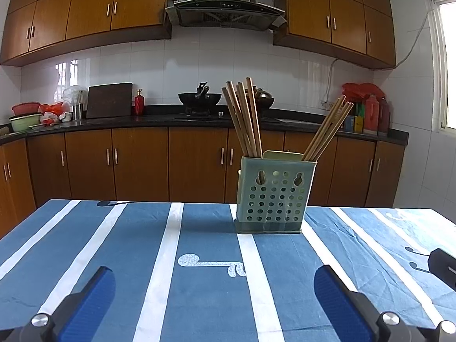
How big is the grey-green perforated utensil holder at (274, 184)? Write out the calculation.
Physical size ≈ 15.5 cm
Edges: (271, 233), (279, 151)
Size in the image = √((279 − 271)² + (233 − 151)²) = 82 px
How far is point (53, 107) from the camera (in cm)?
170.4
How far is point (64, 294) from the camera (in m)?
0.25
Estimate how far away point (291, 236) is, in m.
0.44
